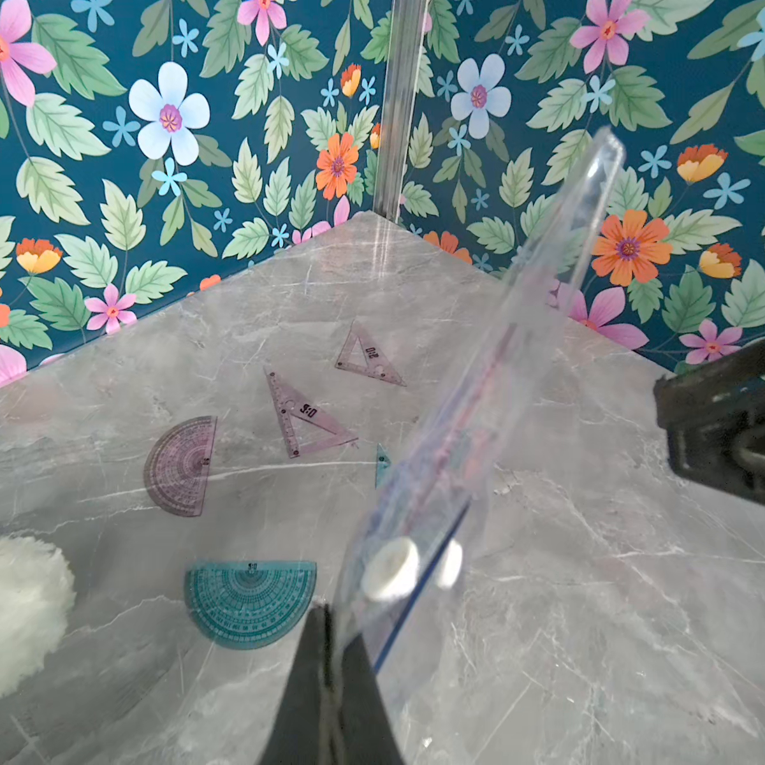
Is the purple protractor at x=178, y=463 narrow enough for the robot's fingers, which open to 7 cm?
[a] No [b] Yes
b
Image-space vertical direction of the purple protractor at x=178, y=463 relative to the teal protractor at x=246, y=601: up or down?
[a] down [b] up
b
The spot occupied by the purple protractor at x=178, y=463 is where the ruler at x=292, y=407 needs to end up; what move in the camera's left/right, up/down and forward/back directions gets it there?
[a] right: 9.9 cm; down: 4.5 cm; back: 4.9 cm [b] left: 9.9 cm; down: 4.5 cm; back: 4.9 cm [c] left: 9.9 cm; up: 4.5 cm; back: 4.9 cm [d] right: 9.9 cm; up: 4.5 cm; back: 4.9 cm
b
